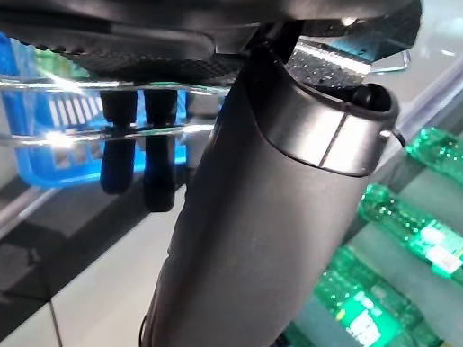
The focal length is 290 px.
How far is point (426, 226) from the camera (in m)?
0.407
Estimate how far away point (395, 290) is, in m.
0.540
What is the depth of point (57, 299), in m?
0.811
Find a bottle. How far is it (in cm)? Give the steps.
Position in the image: (419, 233)
Endpoints: (408, 250), (432, 217)
Apparent size = sqrt((432 - 408)^2 + (250 - 217)^2) = 41 px
True size: about 5.8 cm
Distance from the camera = focal length * true size / apparent size = 290 * 5.8 / 41 = 41.0 cm
